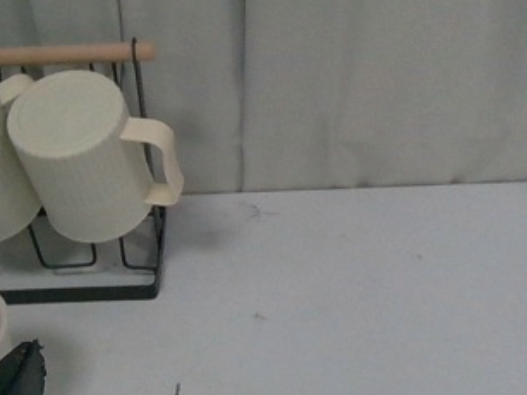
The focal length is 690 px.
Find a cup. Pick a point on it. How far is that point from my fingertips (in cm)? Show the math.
Where the fingertips would meet: at (293, 345), depth ≈ 10.0 cm
Cup: at (76, 136), depth ≈ 41.3 cm
Ahead = object depth - fingertip depth = 41.3 - 10.0 = 31.3 cm
Right of the fingertips ≈ -10.6 cm
Down from the fingertips ≈ -5.6 cm
Total distance = sqrt(ahead^2 + right^2 + down^2) = sqrt(31.3^2 + (-10.6)^2 + (-5.6)^2) = 33.5 cm
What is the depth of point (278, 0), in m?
0.52
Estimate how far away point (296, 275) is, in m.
0.53
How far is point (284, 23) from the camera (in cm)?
52.8
